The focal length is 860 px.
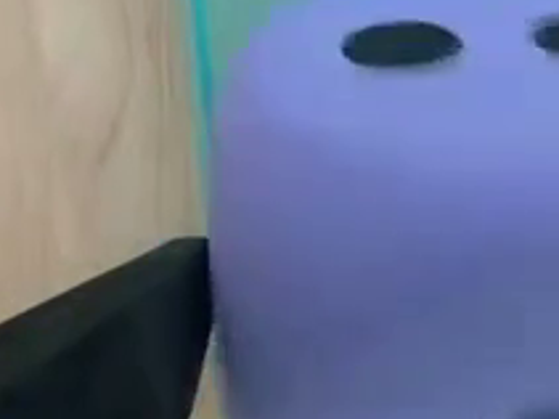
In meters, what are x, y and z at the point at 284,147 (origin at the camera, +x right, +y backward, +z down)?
(0.001, -0.103, -0.007)

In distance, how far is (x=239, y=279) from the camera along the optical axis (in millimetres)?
103

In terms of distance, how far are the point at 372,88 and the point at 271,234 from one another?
21 mm

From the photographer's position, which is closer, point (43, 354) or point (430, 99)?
point (43, 354)

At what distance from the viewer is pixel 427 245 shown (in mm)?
94

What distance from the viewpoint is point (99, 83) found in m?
0.204

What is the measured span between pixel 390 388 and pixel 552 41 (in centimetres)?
4.7

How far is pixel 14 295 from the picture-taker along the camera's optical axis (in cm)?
19.6

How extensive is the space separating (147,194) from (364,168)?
11.3cm

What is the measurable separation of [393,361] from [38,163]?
12.4cm

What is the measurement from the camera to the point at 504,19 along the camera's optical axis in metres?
0.109

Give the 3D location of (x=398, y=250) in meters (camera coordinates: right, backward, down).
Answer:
(0.013, -0.095, 0.004)

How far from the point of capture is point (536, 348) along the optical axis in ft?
0.313

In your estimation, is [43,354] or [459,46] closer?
[43,354]

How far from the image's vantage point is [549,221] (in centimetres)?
9.2

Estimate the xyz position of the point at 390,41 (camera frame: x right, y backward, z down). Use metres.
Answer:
(0.015, -0.110, -0.022)

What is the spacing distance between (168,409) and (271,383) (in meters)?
0.011

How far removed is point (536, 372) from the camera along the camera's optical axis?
0.096 meters

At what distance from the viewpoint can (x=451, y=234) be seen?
94 mm
